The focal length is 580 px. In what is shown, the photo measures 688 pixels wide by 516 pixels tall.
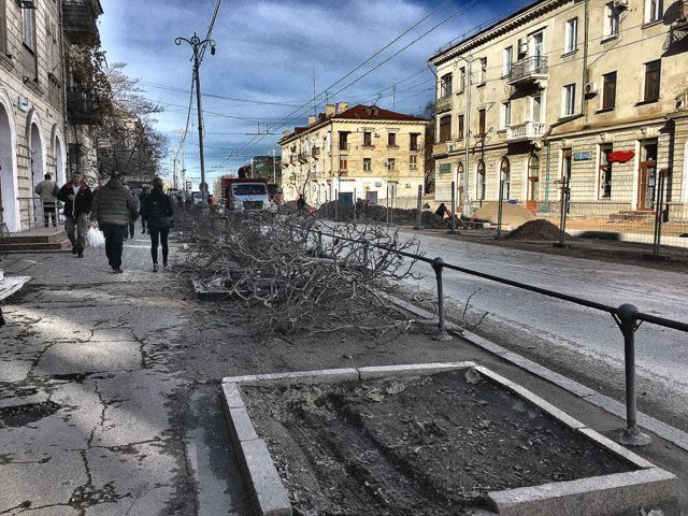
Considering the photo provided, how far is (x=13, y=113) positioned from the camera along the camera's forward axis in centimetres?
1616

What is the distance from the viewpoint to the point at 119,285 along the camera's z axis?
30.8 ft

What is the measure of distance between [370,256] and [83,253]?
31.7 ft

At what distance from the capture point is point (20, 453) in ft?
11.1

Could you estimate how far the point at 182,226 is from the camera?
21812 millimetres

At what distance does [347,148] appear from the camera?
71.1 m

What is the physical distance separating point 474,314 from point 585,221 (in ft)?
62.3

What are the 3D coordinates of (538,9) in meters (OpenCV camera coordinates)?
(11.89, -15.24, 35.69)

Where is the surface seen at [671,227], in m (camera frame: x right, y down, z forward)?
(10.75, -1.01, 19.14)

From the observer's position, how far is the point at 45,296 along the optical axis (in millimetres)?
8398

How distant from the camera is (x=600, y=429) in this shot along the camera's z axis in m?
3.85

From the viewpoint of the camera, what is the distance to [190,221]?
17516mm

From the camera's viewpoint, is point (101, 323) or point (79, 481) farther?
point (101, 323)

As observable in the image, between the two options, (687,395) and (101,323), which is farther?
(101,323)

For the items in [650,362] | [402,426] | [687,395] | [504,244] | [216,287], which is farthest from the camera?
[504,244]

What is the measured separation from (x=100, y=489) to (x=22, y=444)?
32.8 inches

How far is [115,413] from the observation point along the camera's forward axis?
404 centimetres

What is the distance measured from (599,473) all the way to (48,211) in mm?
19632

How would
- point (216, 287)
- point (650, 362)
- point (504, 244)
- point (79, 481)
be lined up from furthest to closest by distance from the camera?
point (504, 244), point (216, 287), point (650, 362), point (79, 481)

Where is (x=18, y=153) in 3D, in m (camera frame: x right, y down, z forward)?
(-9.39, -3.03, 16.83)

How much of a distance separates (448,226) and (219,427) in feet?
92.5

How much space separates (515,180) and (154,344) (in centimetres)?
3635

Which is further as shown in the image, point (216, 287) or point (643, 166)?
point (643, 166)
